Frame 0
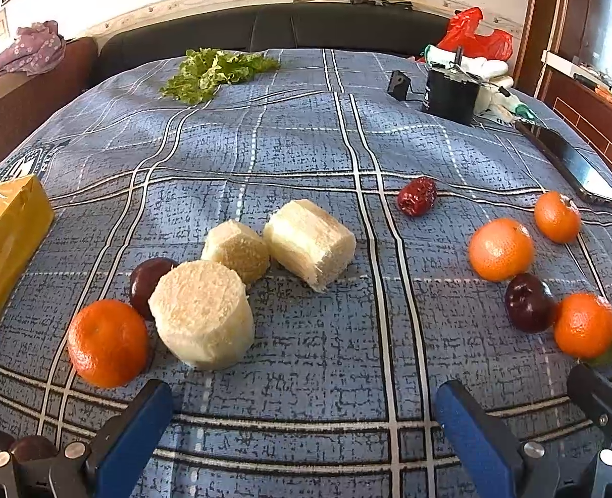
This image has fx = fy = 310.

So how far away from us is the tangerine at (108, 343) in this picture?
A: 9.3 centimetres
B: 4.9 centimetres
A
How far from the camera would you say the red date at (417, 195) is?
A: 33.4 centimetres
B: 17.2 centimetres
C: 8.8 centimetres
B
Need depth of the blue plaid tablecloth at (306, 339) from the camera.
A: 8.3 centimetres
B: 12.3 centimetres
B
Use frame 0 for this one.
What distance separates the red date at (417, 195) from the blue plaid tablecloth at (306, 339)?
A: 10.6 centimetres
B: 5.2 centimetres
A
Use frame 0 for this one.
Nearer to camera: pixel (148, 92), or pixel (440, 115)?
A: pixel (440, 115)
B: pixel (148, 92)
A
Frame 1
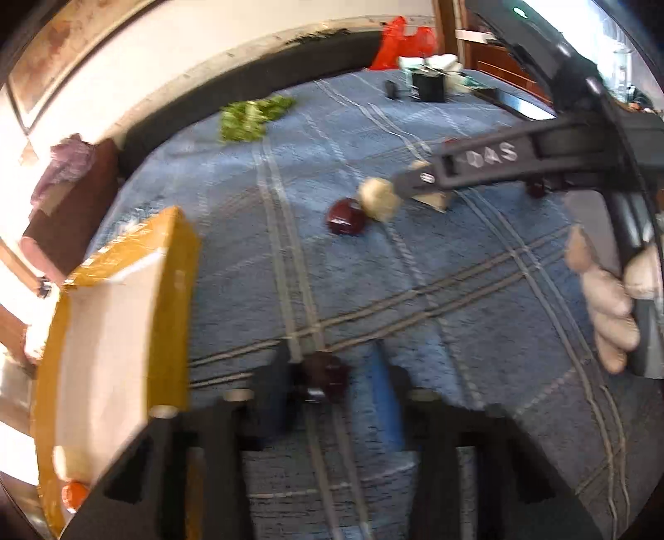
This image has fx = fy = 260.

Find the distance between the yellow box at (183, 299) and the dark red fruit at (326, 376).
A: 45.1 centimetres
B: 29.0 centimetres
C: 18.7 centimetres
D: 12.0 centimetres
D
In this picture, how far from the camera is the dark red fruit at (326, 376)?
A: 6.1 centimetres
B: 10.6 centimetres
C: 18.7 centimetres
B
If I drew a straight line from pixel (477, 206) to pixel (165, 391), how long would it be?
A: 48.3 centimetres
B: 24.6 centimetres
B
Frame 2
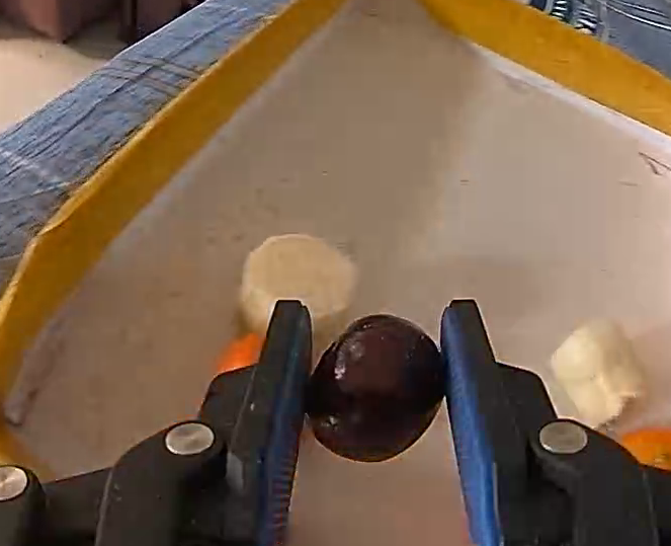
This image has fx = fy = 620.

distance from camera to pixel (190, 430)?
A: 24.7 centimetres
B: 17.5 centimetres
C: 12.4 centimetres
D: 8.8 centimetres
D
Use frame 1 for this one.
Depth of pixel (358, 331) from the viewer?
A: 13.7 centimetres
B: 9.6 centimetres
A
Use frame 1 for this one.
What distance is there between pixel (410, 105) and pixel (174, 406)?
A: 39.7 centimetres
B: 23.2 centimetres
A
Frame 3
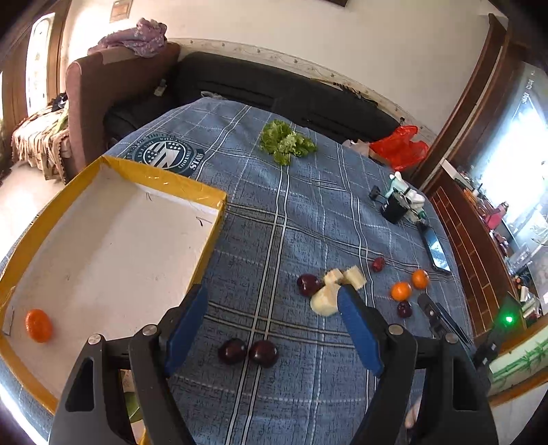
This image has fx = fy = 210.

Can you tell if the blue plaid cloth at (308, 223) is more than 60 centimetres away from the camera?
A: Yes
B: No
B
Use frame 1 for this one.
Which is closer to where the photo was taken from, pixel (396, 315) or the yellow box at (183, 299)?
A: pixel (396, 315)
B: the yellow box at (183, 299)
A
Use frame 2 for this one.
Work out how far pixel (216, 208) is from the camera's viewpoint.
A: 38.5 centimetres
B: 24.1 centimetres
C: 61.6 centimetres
B
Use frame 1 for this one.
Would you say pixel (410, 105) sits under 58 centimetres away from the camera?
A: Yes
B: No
A
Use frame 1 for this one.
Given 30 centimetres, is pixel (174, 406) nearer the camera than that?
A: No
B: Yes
B
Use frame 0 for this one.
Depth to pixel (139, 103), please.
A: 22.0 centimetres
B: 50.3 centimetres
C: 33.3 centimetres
C
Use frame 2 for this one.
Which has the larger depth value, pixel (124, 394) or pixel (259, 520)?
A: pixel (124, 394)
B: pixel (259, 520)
A
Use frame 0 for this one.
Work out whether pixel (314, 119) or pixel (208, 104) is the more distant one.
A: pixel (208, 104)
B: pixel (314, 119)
A
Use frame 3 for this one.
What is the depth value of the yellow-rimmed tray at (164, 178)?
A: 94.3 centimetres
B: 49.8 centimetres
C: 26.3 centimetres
C
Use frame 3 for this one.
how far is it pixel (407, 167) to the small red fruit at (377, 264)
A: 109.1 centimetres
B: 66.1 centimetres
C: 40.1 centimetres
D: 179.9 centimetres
A
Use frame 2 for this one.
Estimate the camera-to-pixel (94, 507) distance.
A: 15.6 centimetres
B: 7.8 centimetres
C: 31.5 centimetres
B
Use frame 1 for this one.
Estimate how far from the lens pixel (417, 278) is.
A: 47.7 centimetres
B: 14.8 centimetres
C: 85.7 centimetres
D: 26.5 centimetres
B
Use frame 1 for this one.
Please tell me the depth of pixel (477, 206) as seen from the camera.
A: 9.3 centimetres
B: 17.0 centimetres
B
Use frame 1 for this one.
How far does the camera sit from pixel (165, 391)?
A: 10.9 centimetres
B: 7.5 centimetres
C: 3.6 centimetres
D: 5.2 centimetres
A
